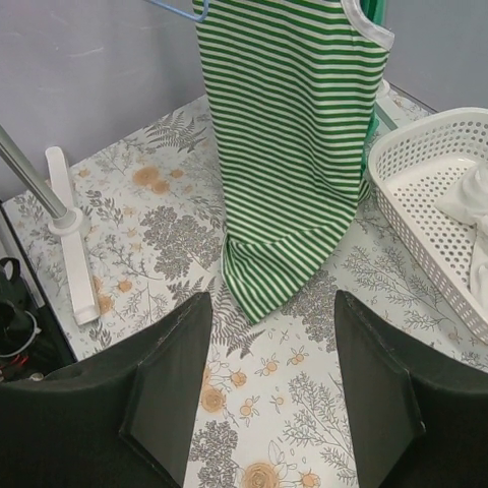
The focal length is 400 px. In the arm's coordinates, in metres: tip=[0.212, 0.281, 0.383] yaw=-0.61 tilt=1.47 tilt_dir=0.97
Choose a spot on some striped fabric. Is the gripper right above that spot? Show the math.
Striped fabric: pixel (292, 75)
Going straight down, the gripper lands at: (302, 446)
Offset right in the image: about 0.006 m, ignoring height (the point only appears left of the landing spot because of the viewpoint)
Offset up in the image: about 0.321 m
Image right, in the arm's axes = (cos(yaw), sin(yaw)) = (cos(-0.61), sin(-0.61)) = (0.820, -0.573)
Image up, in the arm's axes = (-sin(yaw), cos(yaw)) = (0.573, 0.820)
Move = offset right * image right + offset up * image up = 0.006 * (0.820, -0.573) + 0.321 * (0.573, 0.820) = (0.189, 0.260) m
Target = tip + move = (0.212, 0.281) + (0.189, 0.260) = (0.401, 0.541) m
Distance to move = sqrt(0.189^2 + 0.260^2) = 0.321 m
Lined up (within 0.02 m)? 0.321 >= 0.02, so no
